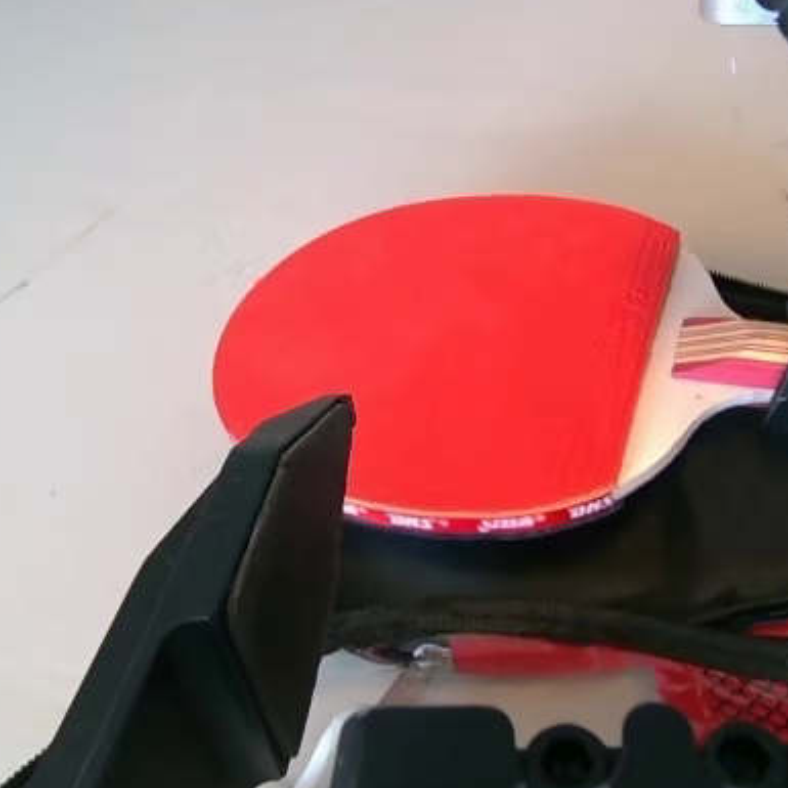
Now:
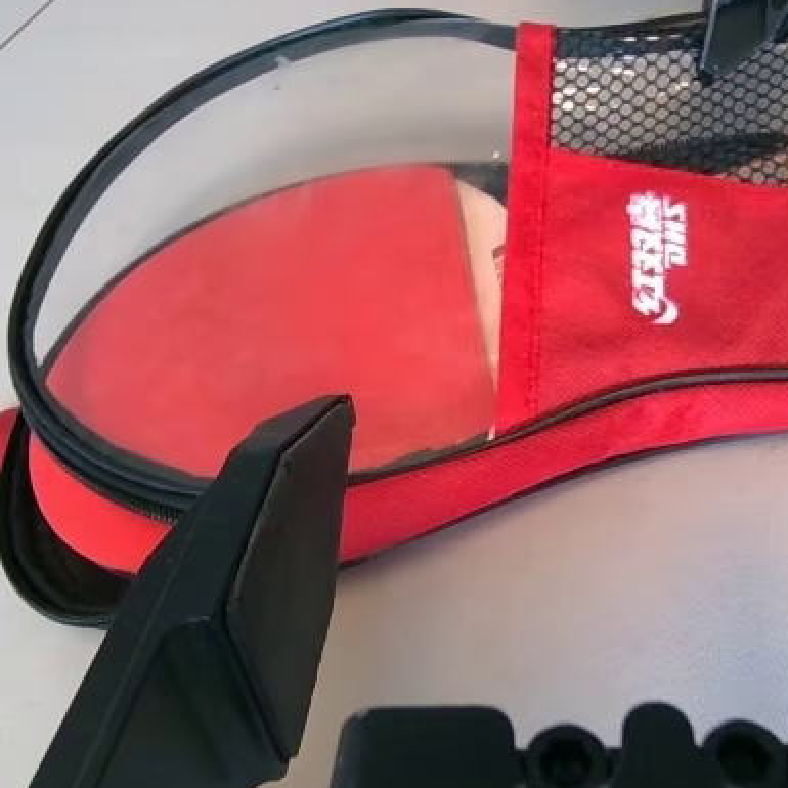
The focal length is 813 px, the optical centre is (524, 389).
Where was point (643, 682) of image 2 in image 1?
out of view
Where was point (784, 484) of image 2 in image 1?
out of view
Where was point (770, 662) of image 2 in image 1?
out of view
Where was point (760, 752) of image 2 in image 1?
on the gripper
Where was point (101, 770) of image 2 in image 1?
on the gripper
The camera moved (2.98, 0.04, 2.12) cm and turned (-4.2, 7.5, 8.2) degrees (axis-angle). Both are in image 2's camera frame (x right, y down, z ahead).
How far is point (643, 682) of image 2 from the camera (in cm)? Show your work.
In image 1: out of view, so can't triangulate
Depth ≈ 18.0 cm
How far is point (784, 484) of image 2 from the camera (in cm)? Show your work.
In image 1: out of view, so can't triangulate
Depth ≈ 20.2 cm
